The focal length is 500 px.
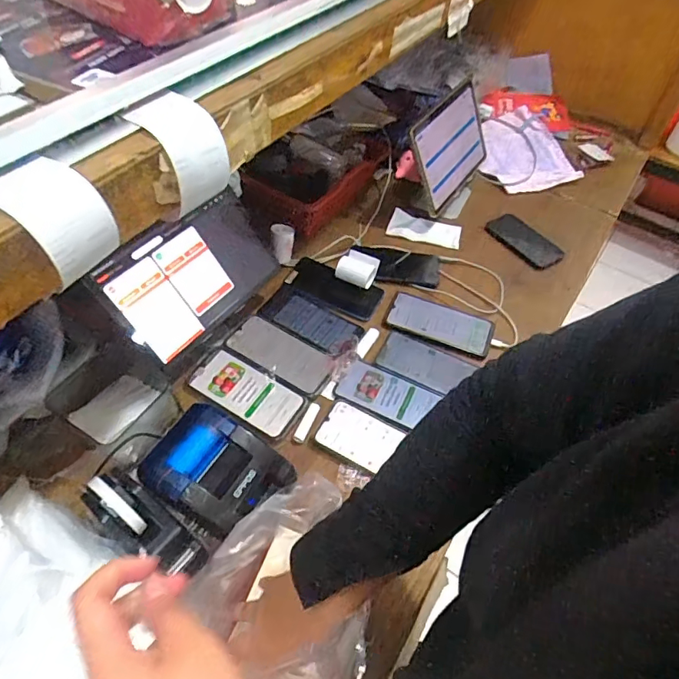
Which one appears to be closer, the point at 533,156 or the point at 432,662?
the point at 432,662

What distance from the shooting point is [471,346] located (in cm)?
79.2

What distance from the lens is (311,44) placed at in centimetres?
51.1

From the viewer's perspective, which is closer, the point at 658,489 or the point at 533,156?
the point at 658,489

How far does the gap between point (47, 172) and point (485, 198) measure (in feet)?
2.894

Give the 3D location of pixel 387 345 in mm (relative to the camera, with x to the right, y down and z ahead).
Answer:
(75, 9, 772)

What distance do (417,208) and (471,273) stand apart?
0.794 feet

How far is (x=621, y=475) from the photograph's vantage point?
0.346 metres

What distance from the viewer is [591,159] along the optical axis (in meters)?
1.136

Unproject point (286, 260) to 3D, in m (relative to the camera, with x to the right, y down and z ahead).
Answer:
(-0.091, -0.136, 0.857)

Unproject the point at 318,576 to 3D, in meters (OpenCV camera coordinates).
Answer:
(-0.017, 0.194, 0.406)

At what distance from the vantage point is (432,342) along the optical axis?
78.9 cm

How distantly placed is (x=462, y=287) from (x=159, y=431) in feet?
1.812

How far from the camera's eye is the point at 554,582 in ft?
1.208

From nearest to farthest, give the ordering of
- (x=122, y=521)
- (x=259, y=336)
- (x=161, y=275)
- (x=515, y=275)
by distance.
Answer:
(x=122, y=521), (x=161, y=275), (x=259, y=336), (x=515, y=275)

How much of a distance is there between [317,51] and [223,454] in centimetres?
45.6

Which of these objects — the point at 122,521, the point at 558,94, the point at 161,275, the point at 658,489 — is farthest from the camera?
the point at 558,94

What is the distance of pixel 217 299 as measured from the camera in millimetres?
732

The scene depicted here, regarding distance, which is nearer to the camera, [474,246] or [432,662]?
[432,662]

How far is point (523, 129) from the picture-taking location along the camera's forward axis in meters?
1.206

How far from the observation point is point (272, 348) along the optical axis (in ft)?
2.517

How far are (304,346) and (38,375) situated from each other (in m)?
0.358

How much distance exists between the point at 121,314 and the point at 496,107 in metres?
1.068
